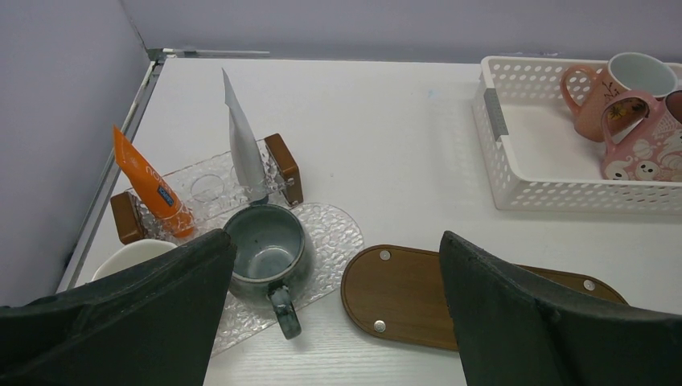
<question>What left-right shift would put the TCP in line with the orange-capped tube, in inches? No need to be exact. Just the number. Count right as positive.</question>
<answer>-7</answer>
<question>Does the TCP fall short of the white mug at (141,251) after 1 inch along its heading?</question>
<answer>yes</answer>
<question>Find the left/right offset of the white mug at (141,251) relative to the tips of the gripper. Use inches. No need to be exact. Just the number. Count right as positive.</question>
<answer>-7</answer>
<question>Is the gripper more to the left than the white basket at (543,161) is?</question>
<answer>yes</answer>
